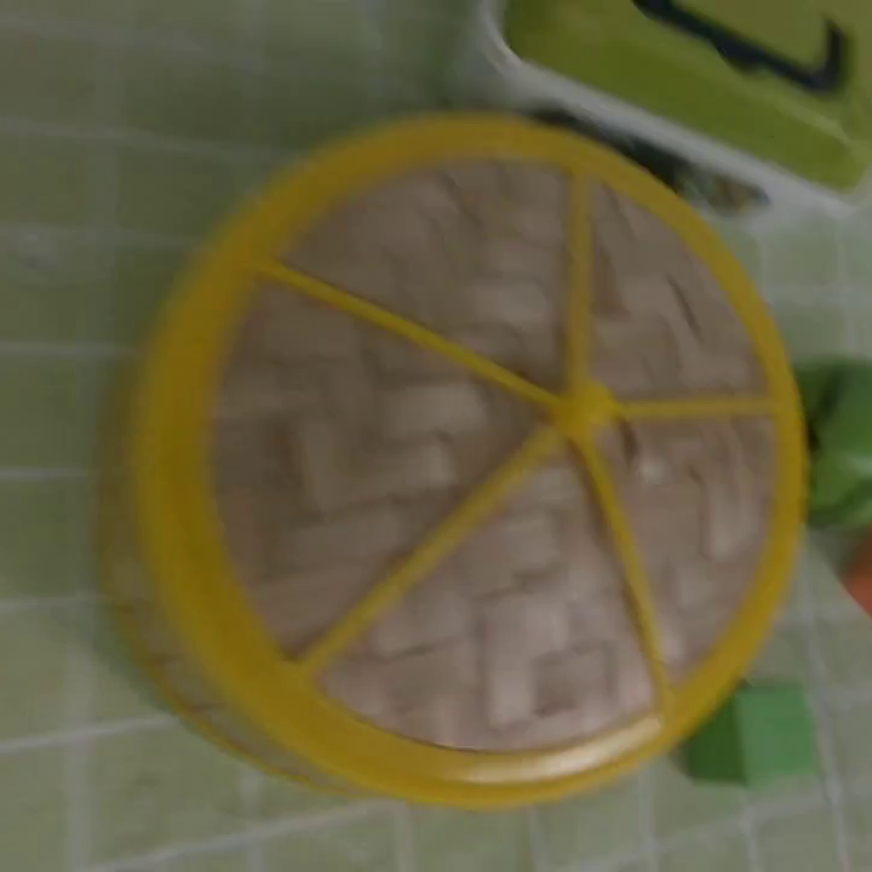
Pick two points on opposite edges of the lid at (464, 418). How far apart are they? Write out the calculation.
Physical span: about 20.5 cm
Opposite edges: (416, 799), (502, 119)
Apparent span = sqrt((502 - 416)^2 + (799 - 119)^2) = 685 px
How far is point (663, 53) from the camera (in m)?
0.405
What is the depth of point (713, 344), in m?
0.365
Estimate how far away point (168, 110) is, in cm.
40.1
